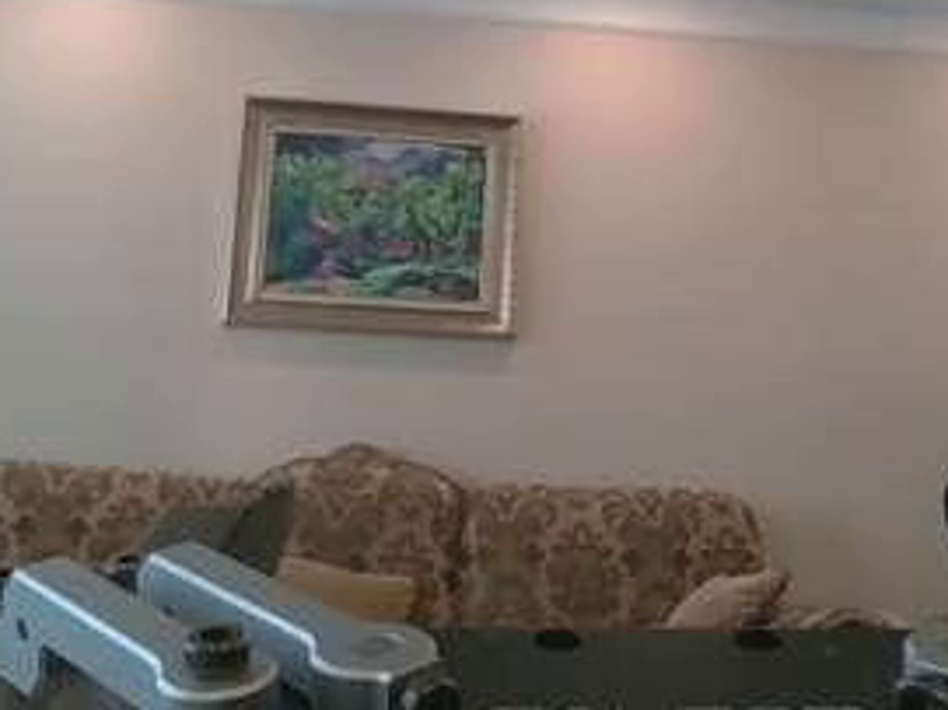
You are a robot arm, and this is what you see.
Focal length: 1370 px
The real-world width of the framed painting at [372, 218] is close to 76.4 cm.
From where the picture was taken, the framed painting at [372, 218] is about 382.0 cm away.
